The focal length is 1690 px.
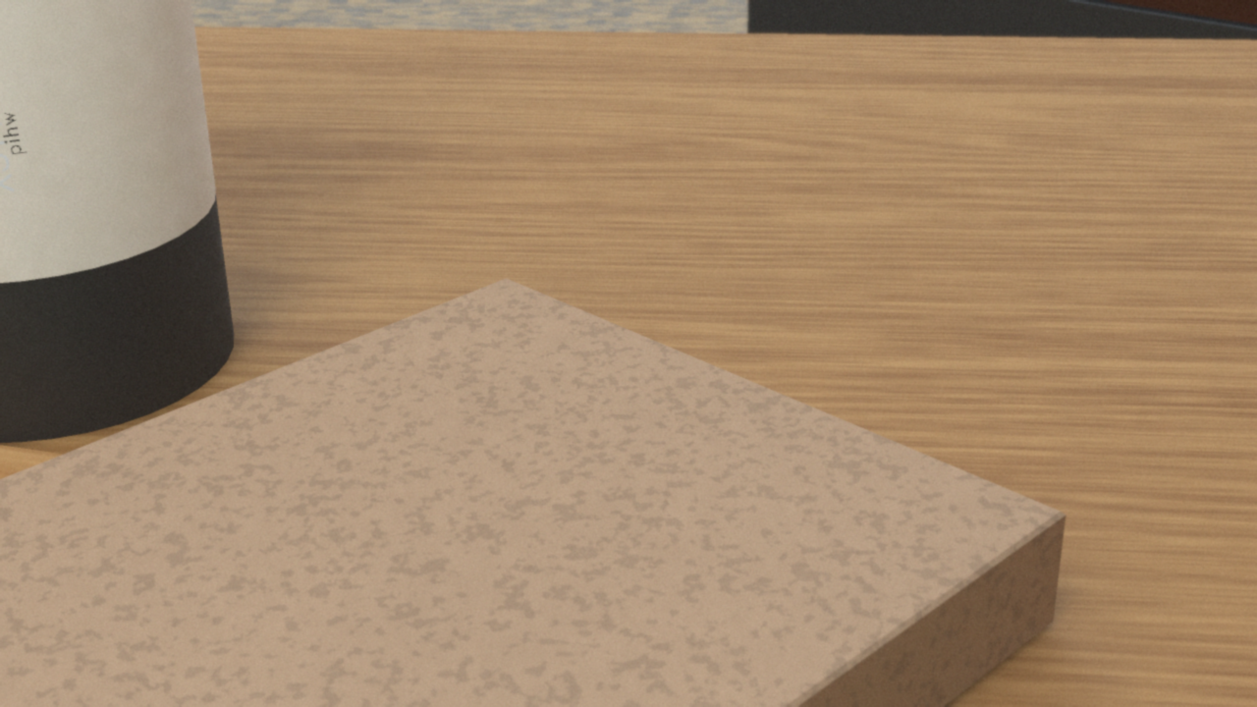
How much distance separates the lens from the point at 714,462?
327 mm

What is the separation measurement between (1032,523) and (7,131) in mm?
225

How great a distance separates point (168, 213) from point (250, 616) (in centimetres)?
13.7

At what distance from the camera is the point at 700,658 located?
0.27 meters

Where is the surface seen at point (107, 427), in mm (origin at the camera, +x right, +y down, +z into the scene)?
(-122, 17, 395)

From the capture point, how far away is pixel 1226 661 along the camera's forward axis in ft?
1.02

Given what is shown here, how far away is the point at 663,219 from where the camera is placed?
1.664ft

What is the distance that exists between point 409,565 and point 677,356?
0.307 feet

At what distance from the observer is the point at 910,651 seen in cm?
28.3

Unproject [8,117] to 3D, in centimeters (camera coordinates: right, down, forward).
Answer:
(-13.1, -5.0, 35.7)

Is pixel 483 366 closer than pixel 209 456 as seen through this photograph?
No

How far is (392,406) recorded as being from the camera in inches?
13.76

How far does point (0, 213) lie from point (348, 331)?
101 millimetres

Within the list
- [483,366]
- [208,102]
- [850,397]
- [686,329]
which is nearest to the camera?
[483,366]

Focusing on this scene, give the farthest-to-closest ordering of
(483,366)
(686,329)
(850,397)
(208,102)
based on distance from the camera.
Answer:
(208,102) > (686,329) > (850,397) > (483,366)

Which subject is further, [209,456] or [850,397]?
[850,397]

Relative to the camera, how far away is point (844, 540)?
0.30 m

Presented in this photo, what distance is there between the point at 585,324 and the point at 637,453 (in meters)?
0.06

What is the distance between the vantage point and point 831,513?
12.22 inches

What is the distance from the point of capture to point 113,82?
14.47 inches

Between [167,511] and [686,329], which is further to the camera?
[686,329]

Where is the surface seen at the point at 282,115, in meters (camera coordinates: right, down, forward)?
(-0.122, -0.084, 0.599)

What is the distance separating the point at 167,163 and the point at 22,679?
0.496ft
